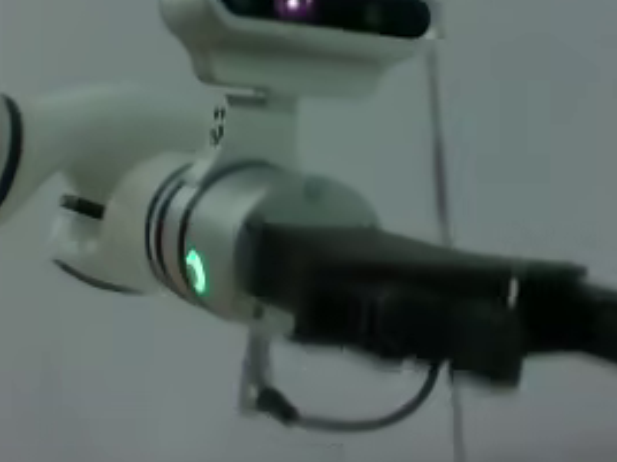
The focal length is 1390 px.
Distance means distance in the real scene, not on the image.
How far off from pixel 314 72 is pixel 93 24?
0.945 ft

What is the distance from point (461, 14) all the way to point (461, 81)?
0.039 meters

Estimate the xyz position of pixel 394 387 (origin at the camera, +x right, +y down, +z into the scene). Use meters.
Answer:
(0.053, 0.096, 0.860)

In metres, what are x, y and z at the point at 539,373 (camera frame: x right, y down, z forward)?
(0.142, 0.088, 0.862)

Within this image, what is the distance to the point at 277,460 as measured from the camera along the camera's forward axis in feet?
2.828

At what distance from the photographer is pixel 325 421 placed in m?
0.852

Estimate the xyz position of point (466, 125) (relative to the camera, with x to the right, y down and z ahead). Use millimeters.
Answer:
(94, -63, 831)

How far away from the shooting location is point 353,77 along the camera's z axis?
0.561 m

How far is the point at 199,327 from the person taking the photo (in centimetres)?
84.5

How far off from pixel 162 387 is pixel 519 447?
0.223m

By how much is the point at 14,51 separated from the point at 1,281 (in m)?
0.138

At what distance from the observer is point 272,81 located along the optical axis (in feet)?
1.789

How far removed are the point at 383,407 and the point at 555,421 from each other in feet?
0.351

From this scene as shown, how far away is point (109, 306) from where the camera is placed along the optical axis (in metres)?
0.839

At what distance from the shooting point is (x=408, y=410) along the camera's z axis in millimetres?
854

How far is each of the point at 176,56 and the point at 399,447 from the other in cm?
27.7

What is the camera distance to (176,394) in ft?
2.792

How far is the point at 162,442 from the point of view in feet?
2.804
